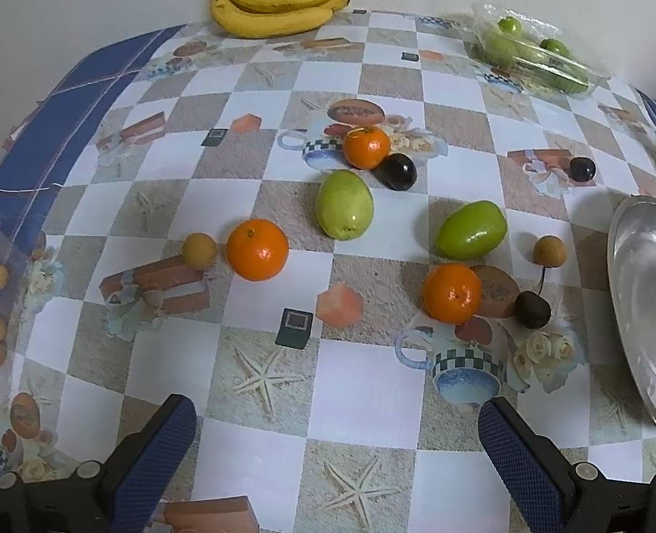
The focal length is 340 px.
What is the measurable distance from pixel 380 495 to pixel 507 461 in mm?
118

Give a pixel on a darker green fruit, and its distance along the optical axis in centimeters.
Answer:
(471, 230), 20.7 centimeters

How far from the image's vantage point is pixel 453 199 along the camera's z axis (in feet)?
0.834

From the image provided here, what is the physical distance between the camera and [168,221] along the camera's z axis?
0.258m

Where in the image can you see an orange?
(257, 249)

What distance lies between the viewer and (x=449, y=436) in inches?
7.03

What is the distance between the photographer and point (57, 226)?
0.270m

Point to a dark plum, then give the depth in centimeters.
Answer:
(397, 172), 24.3 centimeters

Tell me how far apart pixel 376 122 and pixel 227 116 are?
0.482 ft

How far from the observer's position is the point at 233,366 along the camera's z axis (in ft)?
0.671

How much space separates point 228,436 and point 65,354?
6.30 inches

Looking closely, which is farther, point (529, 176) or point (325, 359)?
point (529, 176)

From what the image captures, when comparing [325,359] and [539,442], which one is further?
[325,359]

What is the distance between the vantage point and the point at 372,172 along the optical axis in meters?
0.268

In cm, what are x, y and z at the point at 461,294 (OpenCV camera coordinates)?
(7.8, 1.5, 19.0)

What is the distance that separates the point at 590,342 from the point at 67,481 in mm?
301

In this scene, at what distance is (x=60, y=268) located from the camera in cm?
24.7

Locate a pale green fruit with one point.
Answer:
[344, 204]

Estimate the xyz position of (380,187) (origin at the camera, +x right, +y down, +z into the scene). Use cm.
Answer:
(4.1, -6.3, 26.1)

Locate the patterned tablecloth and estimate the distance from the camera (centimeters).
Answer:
[361,395], 19.3 centimeters

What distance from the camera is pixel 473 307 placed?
7.53 inches

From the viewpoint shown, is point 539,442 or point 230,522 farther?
point 230,522

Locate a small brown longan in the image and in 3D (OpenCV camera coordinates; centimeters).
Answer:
(199, 251), at (-8.8, -1.1, 22.2)
